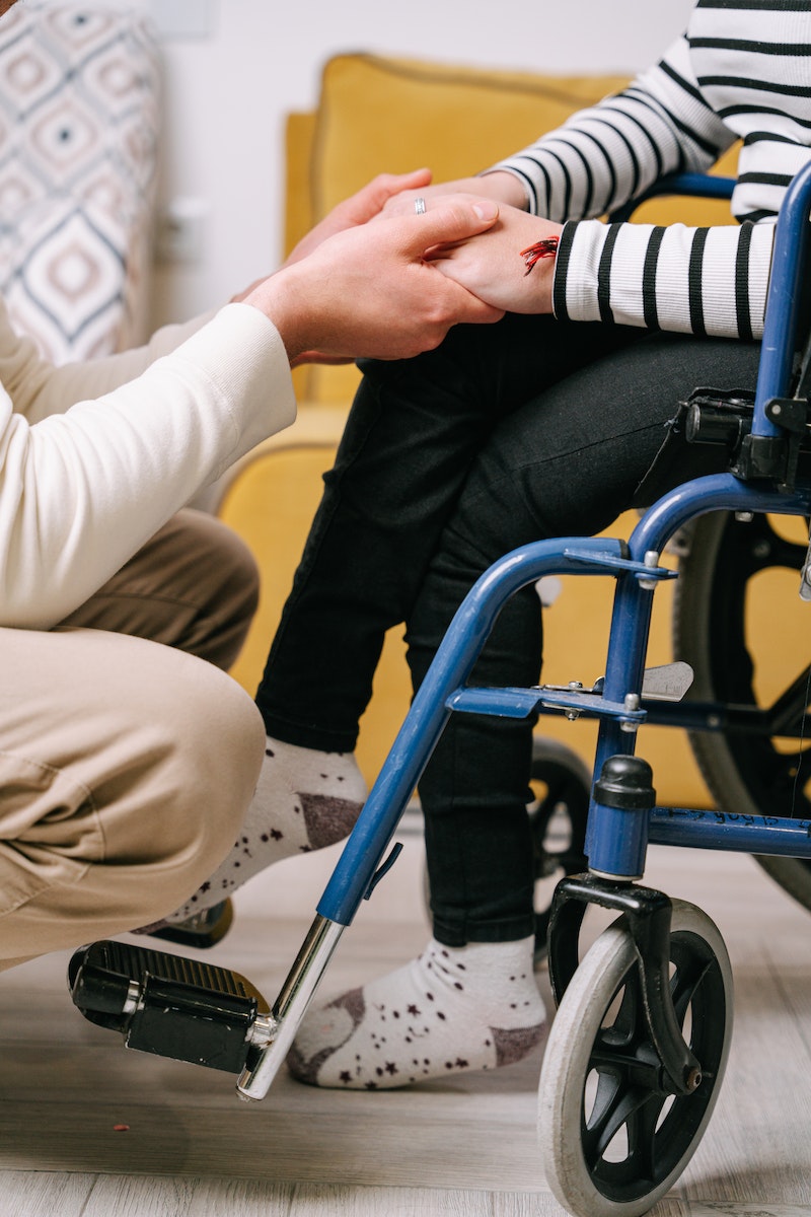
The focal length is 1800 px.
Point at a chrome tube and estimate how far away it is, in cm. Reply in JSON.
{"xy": [291, 1006], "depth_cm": 137.9}
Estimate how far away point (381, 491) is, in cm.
152.8
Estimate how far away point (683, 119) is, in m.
1.670
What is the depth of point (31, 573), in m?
1.320
